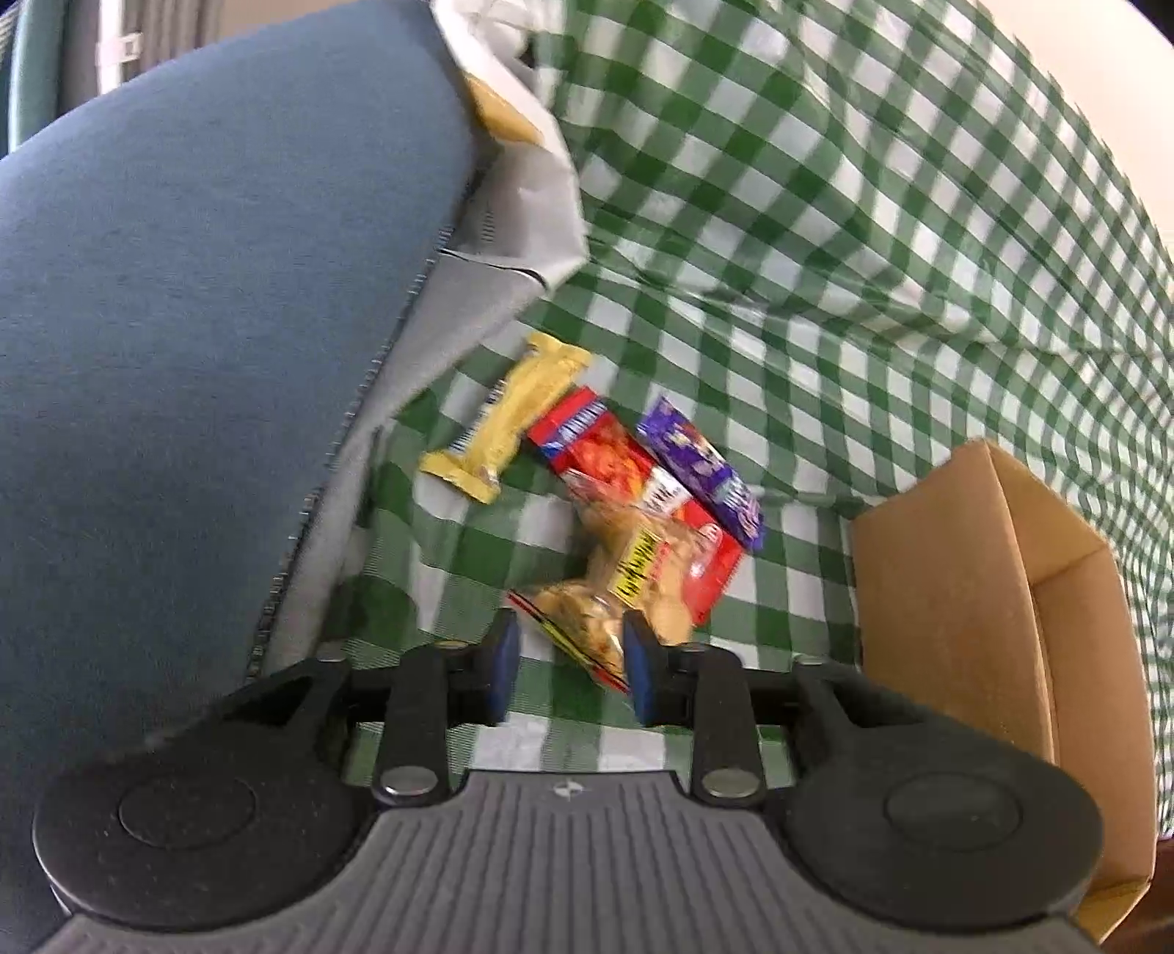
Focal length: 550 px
Q: Is the purple bar at pixel (x=704, y=470)'s width under 1.9 in? Return JSON.
A: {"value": true}
Q: What's the length of the vector from the box at pixel (x=954, y=587) to the red snack pack at pixel (x=624, y=458) (inches)? Return JSON.
A: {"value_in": 8.6}
Q: How far are the yellow bar at pixel (x=513, y=418) and the purple bar at pixel (x=704, y=470) from each other (inches)? Return JSON.
A: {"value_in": 4.4}
